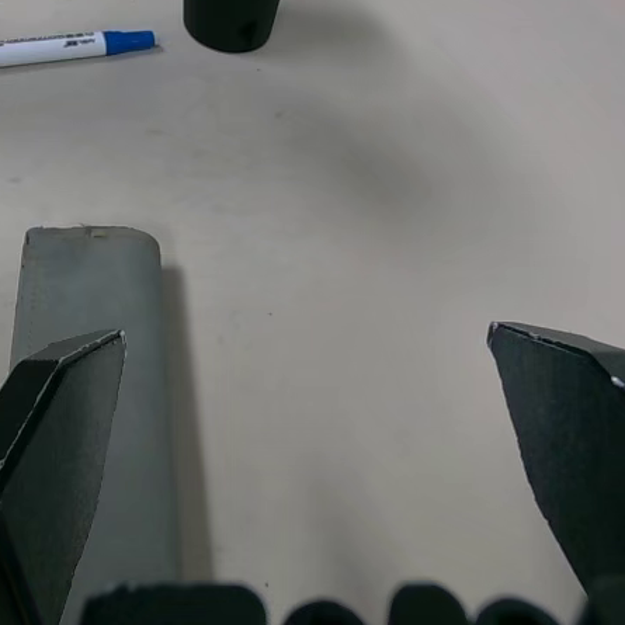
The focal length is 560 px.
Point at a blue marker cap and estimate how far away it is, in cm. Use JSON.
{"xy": [118, 41], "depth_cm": 31.3}
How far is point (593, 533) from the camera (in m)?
0.074
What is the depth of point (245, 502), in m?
0.194
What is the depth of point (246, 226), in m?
0.265
